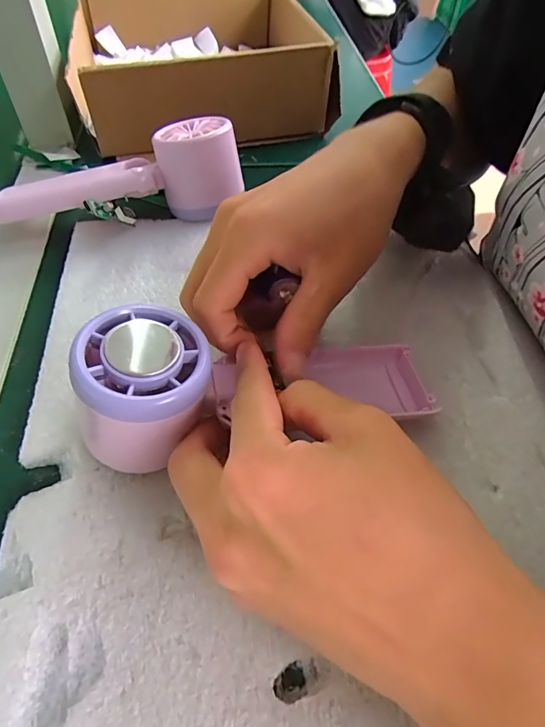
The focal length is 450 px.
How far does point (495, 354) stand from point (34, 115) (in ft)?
1.31

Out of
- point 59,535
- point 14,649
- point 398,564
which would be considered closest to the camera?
point 398,564

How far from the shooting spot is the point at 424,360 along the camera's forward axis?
247 mm

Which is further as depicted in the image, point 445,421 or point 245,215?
point 445,421

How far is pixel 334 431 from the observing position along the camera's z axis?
0.15 m

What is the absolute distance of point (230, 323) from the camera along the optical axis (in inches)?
7.91

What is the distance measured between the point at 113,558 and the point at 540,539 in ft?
0.58

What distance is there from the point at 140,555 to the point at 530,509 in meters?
0.17

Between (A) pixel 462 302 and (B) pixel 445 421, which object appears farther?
(A) pixel 462 302

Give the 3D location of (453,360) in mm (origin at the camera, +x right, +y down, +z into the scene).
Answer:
(97, -3, 248)

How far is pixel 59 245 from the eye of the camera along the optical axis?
0.30 meters

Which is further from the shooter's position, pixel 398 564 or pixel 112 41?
pixel 112 41

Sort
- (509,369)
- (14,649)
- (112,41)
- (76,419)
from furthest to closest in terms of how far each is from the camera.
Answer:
(112,41) > (509,369) > (76,419) > (14,649)

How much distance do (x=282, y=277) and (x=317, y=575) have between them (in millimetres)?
129

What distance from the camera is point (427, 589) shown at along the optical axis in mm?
126

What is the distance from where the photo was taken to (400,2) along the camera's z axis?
1.12 meters

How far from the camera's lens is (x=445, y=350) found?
0.25m

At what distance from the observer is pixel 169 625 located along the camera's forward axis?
6.82 inches

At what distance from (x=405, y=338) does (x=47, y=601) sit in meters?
0.21

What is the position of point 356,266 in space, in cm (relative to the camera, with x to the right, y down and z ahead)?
(3.9, -4.6, 20.7)

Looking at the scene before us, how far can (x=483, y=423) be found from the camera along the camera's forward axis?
0.23m

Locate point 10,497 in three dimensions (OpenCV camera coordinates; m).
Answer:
(-0.122, 0.062, 0.204)

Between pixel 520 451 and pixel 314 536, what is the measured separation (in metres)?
0.14
